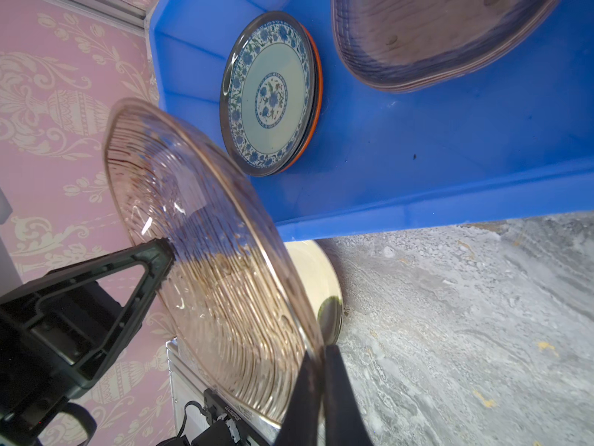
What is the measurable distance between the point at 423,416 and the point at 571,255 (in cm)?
17.5

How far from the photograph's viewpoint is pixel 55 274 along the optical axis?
0.162 m

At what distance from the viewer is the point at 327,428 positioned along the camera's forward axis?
0.203 feet

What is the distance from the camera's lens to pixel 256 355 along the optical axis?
0.141 meters

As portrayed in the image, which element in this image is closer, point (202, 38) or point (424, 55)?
point (424, 55)

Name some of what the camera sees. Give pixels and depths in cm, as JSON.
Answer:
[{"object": "orange plate", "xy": [319, 88], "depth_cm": 22.6}]

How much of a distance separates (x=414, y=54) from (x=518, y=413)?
0.251m

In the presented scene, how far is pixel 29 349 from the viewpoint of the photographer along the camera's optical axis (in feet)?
0.495

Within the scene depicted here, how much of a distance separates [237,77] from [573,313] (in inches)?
14.26

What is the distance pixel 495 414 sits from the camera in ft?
0.594

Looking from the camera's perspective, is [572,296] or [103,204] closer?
[572,296]

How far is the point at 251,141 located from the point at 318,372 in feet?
0.867

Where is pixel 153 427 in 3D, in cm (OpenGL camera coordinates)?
(-36.5, -49.0, -69.0)

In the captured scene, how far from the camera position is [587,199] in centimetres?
7.3

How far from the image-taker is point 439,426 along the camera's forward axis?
0.697ft

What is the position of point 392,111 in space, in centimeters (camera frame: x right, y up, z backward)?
(8.0, 8.7, -20.1)

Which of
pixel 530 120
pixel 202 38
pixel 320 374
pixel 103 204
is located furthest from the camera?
pixel 103 204

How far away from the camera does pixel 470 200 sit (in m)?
0.096
